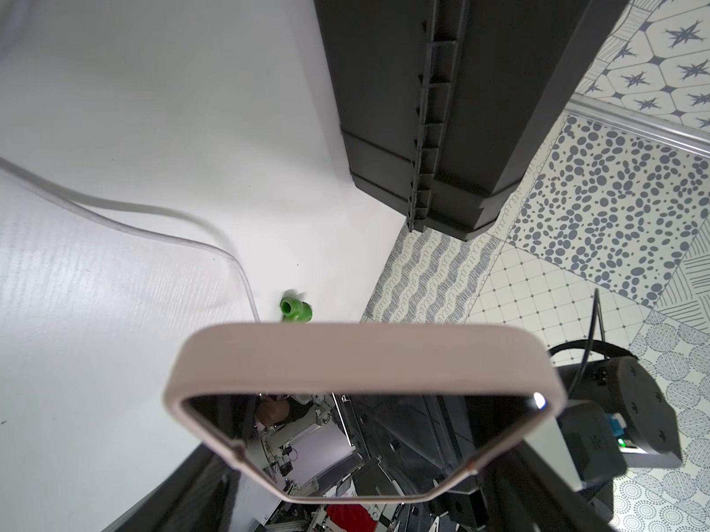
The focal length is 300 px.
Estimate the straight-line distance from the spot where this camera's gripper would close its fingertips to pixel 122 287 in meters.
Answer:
0.164

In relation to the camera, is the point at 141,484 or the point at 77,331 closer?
the point at 77,331

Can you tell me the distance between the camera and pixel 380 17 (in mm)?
176

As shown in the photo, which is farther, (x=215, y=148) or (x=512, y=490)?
(x=215, y=148)

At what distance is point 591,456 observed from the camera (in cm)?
15.0

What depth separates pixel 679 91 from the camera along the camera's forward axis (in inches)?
20.37

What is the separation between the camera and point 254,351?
0.049m

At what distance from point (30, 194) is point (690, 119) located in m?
0.929

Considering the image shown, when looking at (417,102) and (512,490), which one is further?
(417,102)

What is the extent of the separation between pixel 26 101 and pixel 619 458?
302 millimetres

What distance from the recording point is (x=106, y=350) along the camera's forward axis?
0.615 ft

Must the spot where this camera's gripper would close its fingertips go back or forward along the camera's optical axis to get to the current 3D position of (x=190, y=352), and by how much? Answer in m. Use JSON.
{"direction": "back", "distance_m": 0.046}

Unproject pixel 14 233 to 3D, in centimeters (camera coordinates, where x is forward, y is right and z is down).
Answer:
(12.6, -14.0, -1.3)

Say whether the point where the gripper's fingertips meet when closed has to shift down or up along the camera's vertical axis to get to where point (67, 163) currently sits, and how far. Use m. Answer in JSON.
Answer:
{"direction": "up", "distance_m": 0.090}

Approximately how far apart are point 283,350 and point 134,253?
0.171 metres

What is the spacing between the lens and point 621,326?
0.656 metres

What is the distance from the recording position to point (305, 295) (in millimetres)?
413

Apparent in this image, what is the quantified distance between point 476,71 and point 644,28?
0.544 metres

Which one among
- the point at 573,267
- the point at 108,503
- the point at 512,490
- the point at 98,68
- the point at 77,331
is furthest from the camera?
the point at 573,267

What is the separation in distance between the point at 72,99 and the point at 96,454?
0.222 m

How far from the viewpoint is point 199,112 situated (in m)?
0.170

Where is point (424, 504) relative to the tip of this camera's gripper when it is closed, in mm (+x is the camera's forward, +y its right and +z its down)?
(162, 57, 143)

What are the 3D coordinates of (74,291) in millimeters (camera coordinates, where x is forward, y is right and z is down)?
(156, -143, 12)

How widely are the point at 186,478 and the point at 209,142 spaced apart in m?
0.172

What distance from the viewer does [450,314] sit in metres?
0.765

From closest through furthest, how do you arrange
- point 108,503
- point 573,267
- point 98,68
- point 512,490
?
point 512,490
point 98,68
point 108,503
point 573,267

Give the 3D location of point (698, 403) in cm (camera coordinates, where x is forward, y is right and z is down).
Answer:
(61.8, 72.9, 27.3)
